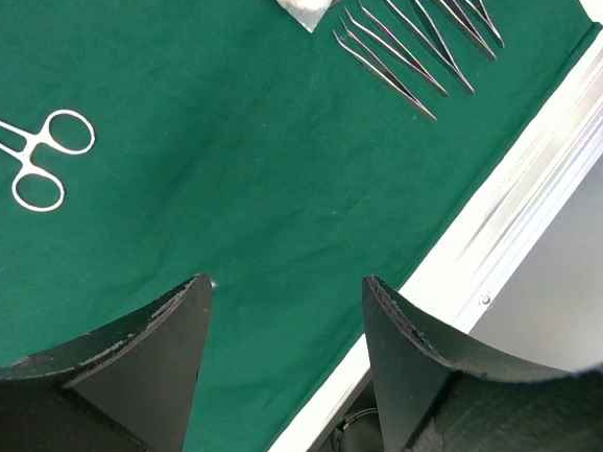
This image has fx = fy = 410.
**Question:** Can you tell how far pixel (343, 192) is from the camera (centimeters)? Round it. Answer in JSON.
**Answer:** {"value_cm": 35}

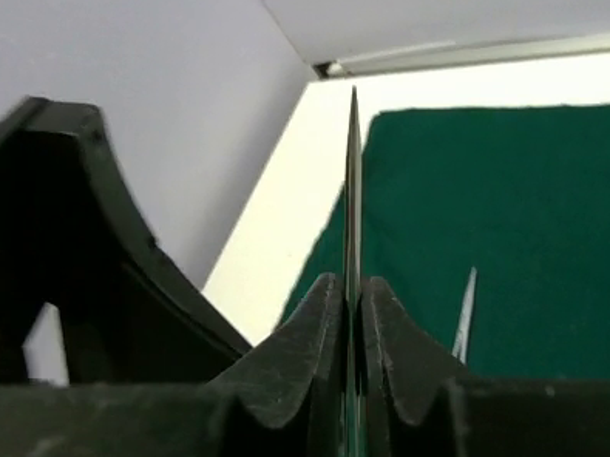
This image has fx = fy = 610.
**Question:** Can you tell how far pixel (573, 165) is from the camera (centimeters)? Round it. Answer in JSON.
**Answer:** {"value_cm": 49}

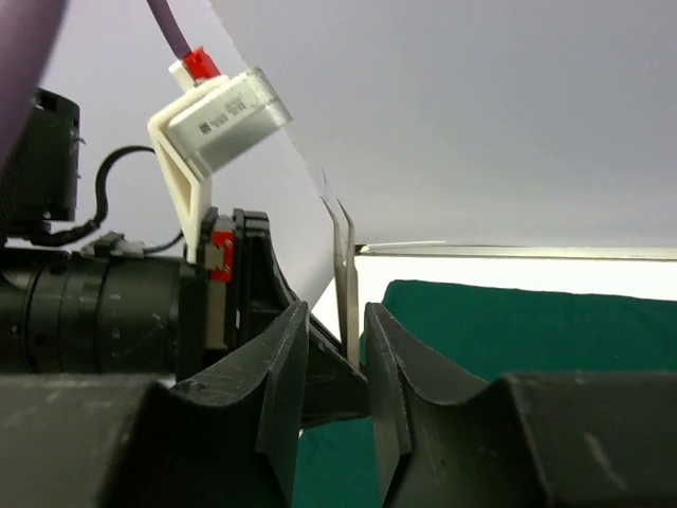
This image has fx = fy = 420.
**Question:** Can you tell how far pixel (188, 369) is from the camera (centimeters)? Round it. Answer in JSON.
**Answer:** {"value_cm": 16}

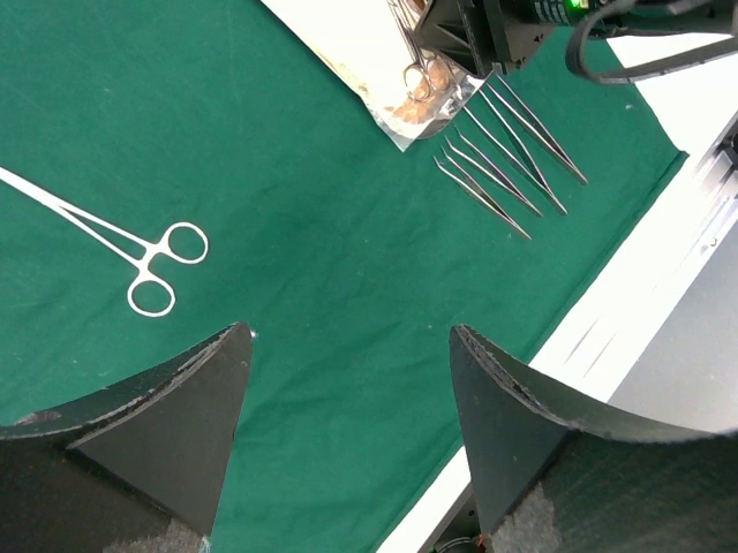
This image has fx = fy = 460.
**Question:** Can you tell how far pixel (564, 370) is from the camera (centimeters)? Round it. Answer in JSON.
**Answer:** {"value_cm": 44}

